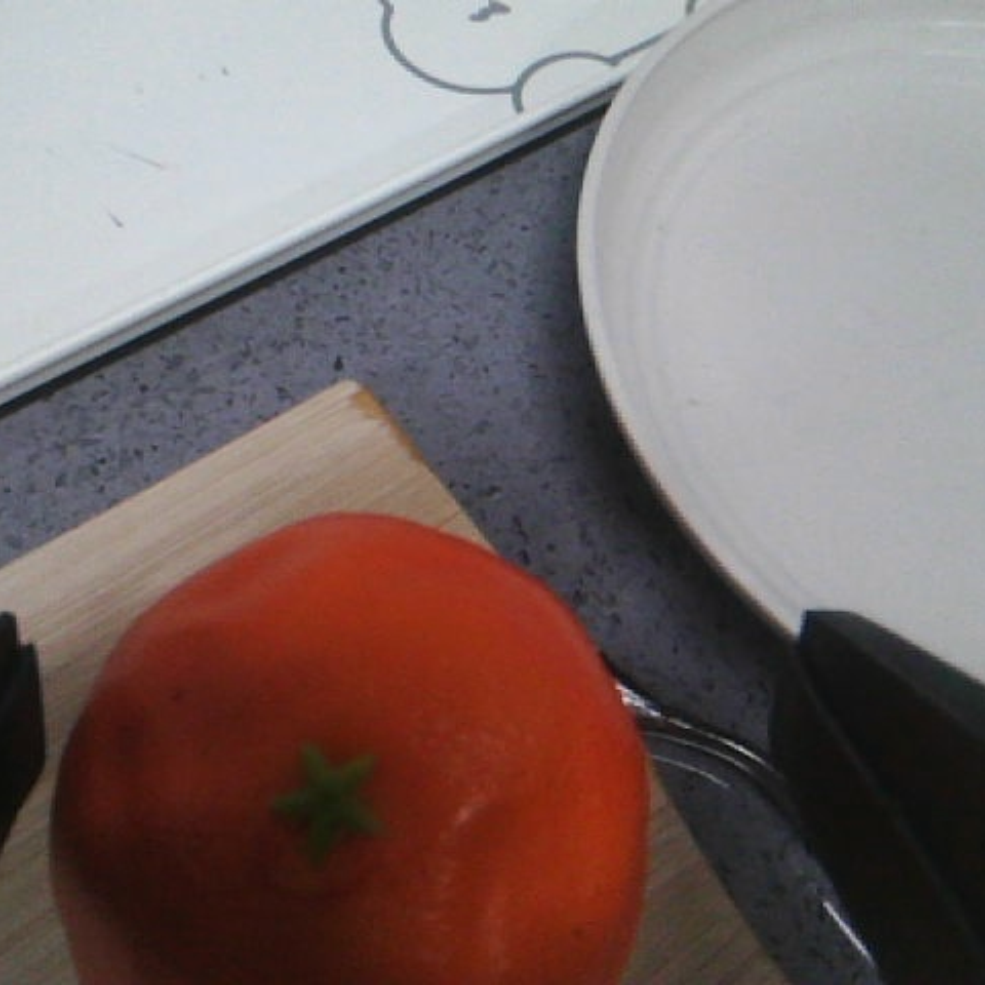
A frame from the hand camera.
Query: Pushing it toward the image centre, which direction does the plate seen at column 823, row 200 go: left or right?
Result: left
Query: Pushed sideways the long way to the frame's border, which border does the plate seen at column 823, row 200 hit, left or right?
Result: left
